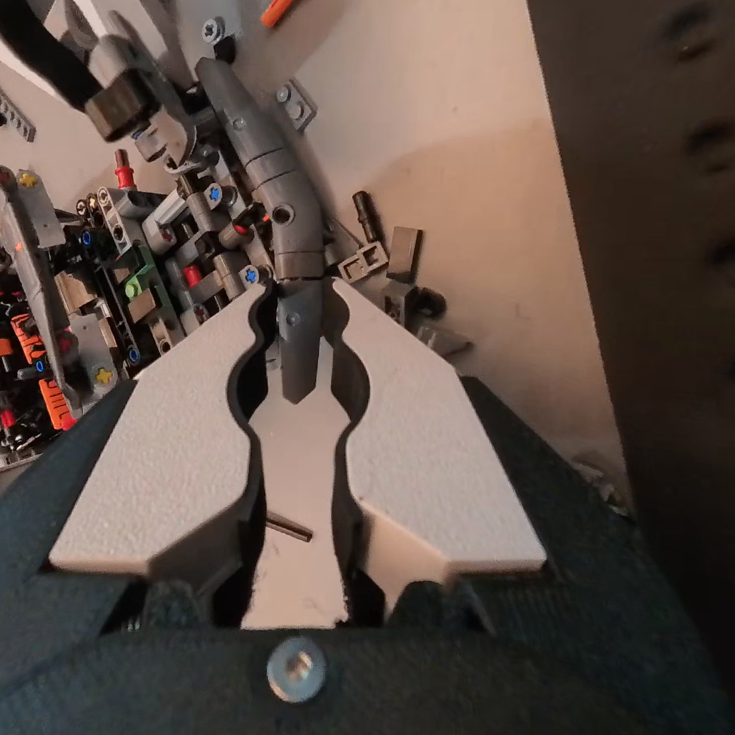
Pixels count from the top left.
Input: Check which of the surface at (x=573, y=82) and the model at pixel (x=51, y=308) is farther from the camera. Answer in a sentence.
Output: The model at pixel (x=51, y=308) lies farther out.
Input: Need the camera-distance difference: the surface at (x=470, y=332) minus the surface at (x=392, y=344). Answer in centimeters. No need to be exact. Tell me briefly.
Output: By about 4 cm.
Input: Please tell me the depth of the surface at (x=145, y=51) as seen from the camera. Answer in centimeters. No need to be exact. Tell me briefly.
Output: Close to 12 cm.
Input: What is the Euclidean distance between the model at pixel (x=51, y=308) and the surface at (x=392, y=344) in centimeters? No need to be exact. Tell me briefly.
Output: roughly 12 cm
Input: The surface at (x=385, y=135) or the surface at (x=123, y=110): which one is nearer the camera? Answer in a sentence.
Output: I'd say the surface at (x=123, y=110).
Input: What is the direct line distance between the surface at (x=573, y=82) and the surface at (x=470, y=332) in centimeters? No need to be exact. Answer in a sentence.
Output: That's roughly 7 cm.
Input: Could you estimate how far the surface at (x=16, y=239) is from the camera in centimeters? No need to be exact. Answer in a sentence.
Output: That's 14 cm.
Input: how far between the surface at (x=16, y=239) and the surface at (x=145, y=51)
Answer in centimeters. No need to be exact. Tell me briefly.
Output: Around 7 cm.
